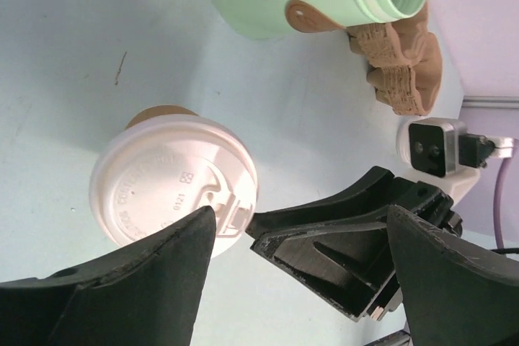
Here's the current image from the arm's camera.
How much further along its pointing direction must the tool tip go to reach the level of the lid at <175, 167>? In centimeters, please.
1.8 centimetres
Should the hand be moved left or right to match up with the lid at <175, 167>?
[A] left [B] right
[A] left
